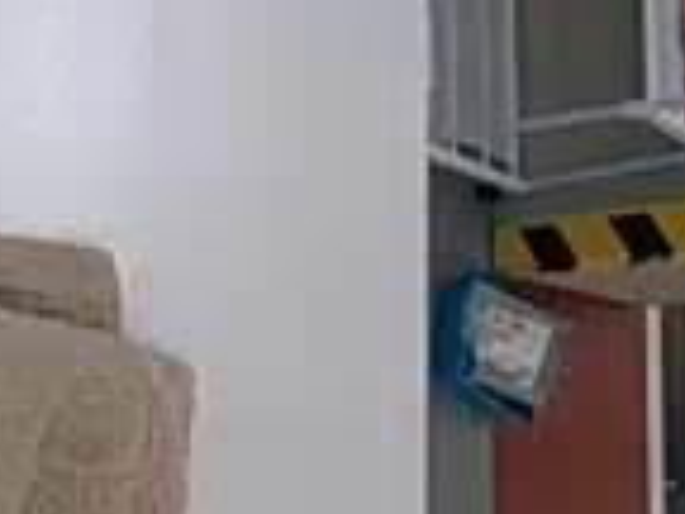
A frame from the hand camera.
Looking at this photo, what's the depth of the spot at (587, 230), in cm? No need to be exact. 205cm
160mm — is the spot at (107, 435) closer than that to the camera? no
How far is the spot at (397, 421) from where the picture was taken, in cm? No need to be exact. 41cm
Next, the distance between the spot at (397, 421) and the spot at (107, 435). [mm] 156mm
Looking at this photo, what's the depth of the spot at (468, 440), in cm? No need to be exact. 207cm
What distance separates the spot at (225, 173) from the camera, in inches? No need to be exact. 14in
